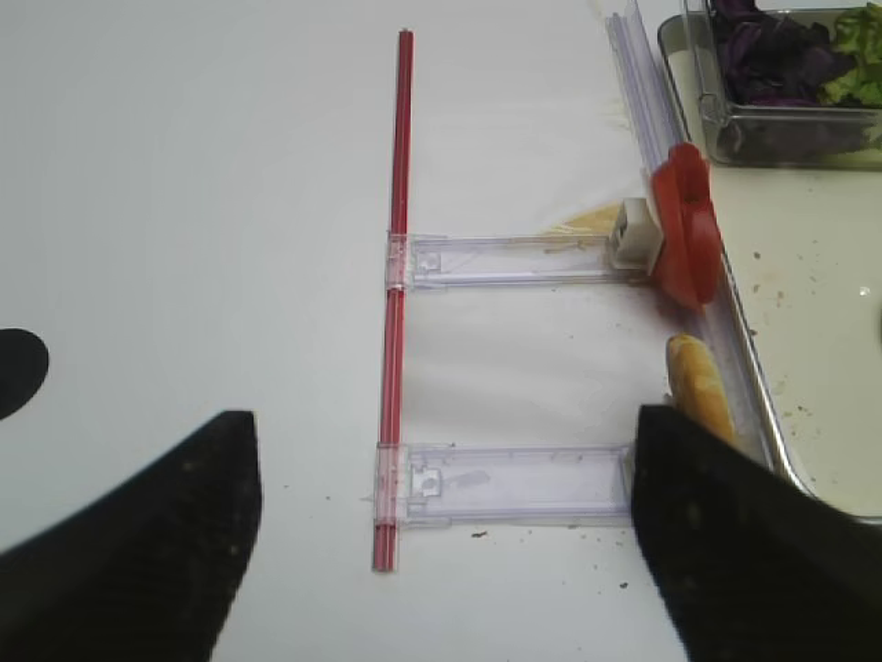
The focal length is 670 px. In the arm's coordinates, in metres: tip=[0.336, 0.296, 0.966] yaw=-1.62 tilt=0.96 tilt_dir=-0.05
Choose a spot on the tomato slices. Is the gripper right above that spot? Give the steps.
Tomato slices: pixel (685, 228)
Going straight down, the gripper lands at: (440, 632)
Gap right in the image ~ 0.126 m
Gap up in the image ~ 0.175 m
Image right, in the arm's axes = (cos(yaw), sin(yaw)) = (cos(-1.62), sin(-1.62)) = (-0.049, -0.999)
Image up, in the arm's axes = (-sin(yaw), cos(yaw)) = (0.999, -0.049)
Move = gap right * image right + gap up * image up = 0.126 * (-0.049, -0.999) + 0.175 * (0.999, -0.049) = (0.169, -0.134) m
Target = tip + move = (0.336, 0.296) + (0.169, -0.134) = (0.505, 0.162) m
Distance to move = sqrt(0.169**2 + (-0.134)**2) = 0.216 m
Lined up (within 0.02 m)? 0.216 >= 0.02, so no
